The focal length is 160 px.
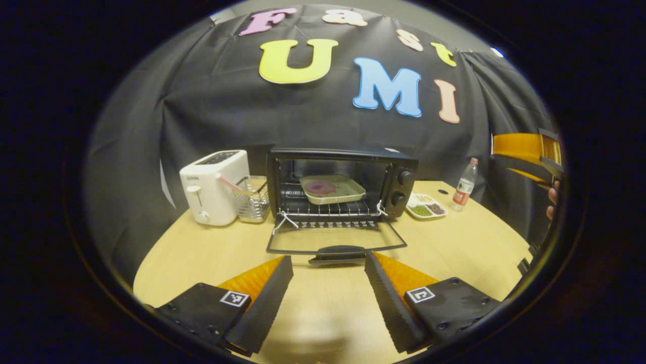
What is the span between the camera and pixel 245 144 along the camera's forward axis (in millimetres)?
604

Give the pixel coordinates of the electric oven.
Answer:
(342, 178)

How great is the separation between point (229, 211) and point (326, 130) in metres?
0.50

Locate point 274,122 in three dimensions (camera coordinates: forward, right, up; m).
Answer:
(0.584, -0.200, 0.287)

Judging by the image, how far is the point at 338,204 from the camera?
42.5cm

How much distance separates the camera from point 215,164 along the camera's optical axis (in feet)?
1.08

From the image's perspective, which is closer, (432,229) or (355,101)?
(432,229)

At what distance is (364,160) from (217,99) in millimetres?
664

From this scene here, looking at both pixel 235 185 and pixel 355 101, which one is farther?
pixel 355 101

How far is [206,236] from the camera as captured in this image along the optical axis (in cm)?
32.3

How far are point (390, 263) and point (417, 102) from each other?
2.764 feet

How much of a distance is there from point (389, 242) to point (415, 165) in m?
0.23

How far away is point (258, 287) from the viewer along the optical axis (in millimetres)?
82

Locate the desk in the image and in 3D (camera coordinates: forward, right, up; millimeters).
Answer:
(454,242), at (321, 377, -190)

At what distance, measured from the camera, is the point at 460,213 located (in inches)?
18.40

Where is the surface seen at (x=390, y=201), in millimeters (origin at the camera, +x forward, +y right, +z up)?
(405, 178, -52)

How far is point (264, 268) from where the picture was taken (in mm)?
112

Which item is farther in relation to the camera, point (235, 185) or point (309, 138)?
point (309, 138)

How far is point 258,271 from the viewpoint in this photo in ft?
0.35
